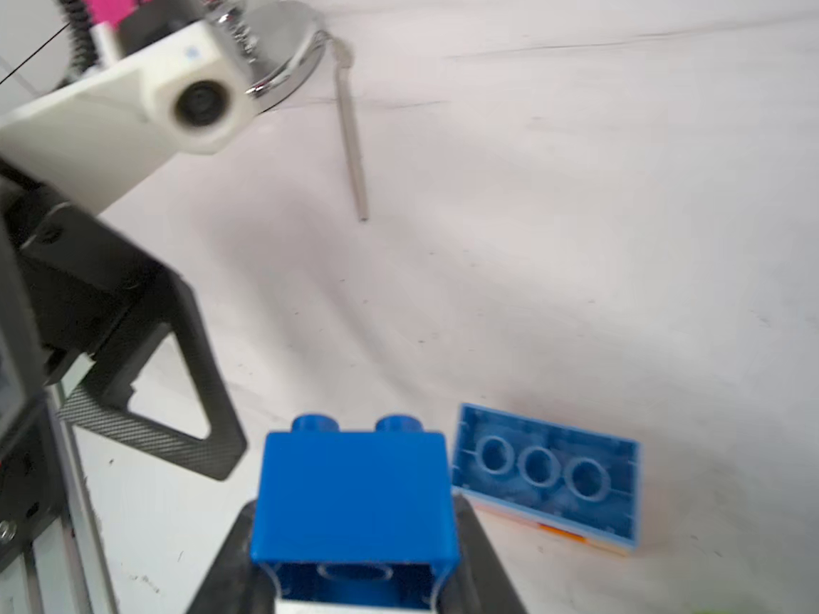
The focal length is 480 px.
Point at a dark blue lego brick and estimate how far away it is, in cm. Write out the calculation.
Location: (355, 523)
Edge pixels: (257, 502), (454, 515)
Apparent span = sqrt((454 - 257)^2 + (515 - 502)^2) = 197 px
Real span ≈ 3.1 cm
Depth = focal length * real span / apparent span = 480 * 3.1 / 197 = 7.6 cm
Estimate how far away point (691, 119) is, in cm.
28.2
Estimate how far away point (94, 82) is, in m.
0.152
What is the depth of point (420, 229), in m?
0.314
